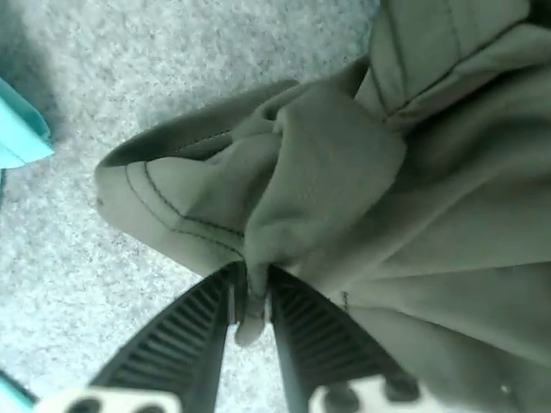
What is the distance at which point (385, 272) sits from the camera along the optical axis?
145 millimetres

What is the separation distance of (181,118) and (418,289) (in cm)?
10.7

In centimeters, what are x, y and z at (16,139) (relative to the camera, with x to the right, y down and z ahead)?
(-7.1, -1.8, 11.0)

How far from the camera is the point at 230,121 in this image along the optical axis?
0.13 m

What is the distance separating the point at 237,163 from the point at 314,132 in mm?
27

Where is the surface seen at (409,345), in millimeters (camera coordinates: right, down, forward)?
(56, 56, 157)

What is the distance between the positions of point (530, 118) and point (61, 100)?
15.4cm

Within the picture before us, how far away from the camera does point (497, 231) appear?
0.14 meters

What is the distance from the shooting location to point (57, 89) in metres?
0.13

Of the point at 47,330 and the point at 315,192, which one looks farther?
the point at 47,330

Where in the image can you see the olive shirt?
[362,172]

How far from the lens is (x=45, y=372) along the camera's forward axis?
0.595 feet

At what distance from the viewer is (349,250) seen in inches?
5.42

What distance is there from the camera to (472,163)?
132 millimetres

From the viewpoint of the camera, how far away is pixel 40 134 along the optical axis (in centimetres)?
11.4

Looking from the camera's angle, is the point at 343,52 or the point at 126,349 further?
the point at 343,52

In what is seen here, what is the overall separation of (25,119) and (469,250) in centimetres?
14.7

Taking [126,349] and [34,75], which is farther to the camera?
[34,75]
